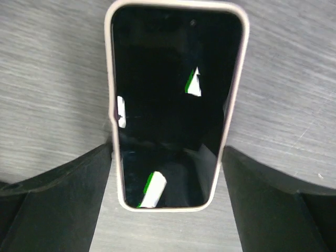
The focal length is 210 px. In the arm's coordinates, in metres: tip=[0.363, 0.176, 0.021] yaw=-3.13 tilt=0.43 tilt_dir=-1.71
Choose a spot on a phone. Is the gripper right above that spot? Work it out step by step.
Phone: pixel (176, 105)
Spot straight below the gripper: (164, 150)
Offset right in the picture ≈ 0.006 m
Offset up in the picture ≈ 0.037 m
Picture right, in the arm's axes = (cos(yaw), sin(yaw)) = (cos(-3.13), sin(-3.13)) = (-1.000, -0.012)
Picture up, in the arm's axes = (-sin(yaw), cos(yaw)) = (0.012, -1.000)
Move = offset right × picture right + offset up × picture up = 0.006 × (-1.000, -0.012) + 0.037 × (0.012, -1.000) = (-0.006, -0.037) m
New position = tip + move = (0.363, 0.176) + (-0.006, -0.037) = (0.357, 0.139) m
Distance to move = √((-0.006)² + (-0.037)²) = 0.037 m
Lined up (within 0.02 m)? 0.037 ≥ 0.02, so no
